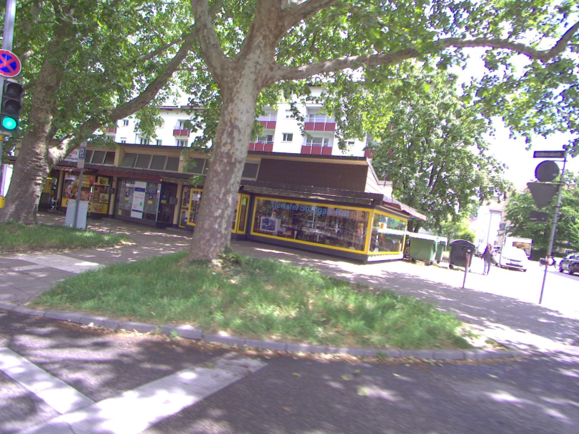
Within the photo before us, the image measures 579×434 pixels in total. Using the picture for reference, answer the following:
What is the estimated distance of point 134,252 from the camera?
9580mm

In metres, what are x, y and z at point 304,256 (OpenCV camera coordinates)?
(0.56, 1.39, 13.14)

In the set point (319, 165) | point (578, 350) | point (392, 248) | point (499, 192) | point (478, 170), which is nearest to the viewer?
point (578, 350)

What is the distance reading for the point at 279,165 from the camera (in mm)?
16075

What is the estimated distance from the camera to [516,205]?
2411 inches

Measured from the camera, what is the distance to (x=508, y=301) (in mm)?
10144

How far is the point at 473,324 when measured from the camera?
686 centimetres

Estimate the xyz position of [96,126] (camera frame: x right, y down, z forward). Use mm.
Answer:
(-6266, -2816, 11463)

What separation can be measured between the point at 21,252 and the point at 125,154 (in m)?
12.9

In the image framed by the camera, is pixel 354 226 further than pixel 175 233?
No

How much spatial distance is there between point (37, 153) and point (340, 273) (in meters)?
9.11

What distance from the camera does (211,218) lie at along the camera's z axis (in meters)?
6.87

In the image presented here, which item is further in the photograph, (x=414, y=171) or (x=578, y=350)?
(x=414, y=171)

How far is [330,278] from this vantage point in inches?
341

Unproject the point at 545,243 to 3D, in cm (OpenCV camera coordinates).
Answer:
(3950, 402, 5632)

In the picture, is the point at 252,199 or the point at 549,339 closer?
the point at 549,339

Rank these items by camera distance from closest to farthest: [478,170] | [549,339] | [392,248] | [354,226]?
[549,339]
[354,226]
[392,248]
[478,170]

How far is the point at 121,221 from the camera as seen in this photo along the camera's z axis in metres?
18.6

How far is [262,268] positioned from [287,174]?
8.27 metres

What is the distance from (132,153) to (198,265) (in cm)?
1536

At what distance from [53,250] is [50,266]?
5.97 feet

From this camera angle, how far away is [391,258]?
15.7 meters

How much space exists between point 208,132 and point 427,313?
5.81 m
